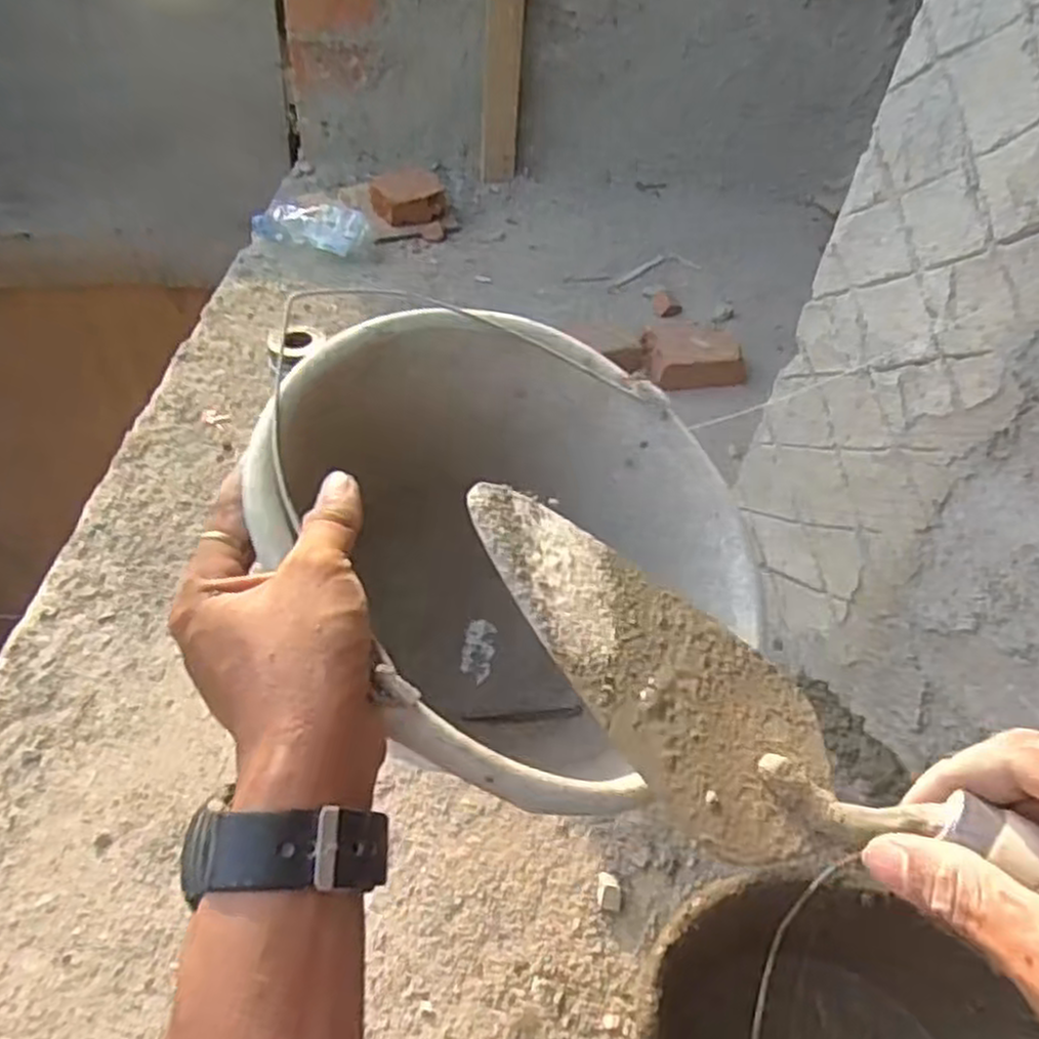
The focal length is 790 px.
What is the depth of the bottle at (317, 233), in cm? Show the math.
Edges: (255, 216), (369, 242)
True span ≈ 20.2 cm
Apparent span = √((369 − 255)² + (242 − 216)²) = 117 px
Distance from the camera = focal length × true span ÷ apparent span = 790 × 20.2 ÷ 117 = 136.4 cm
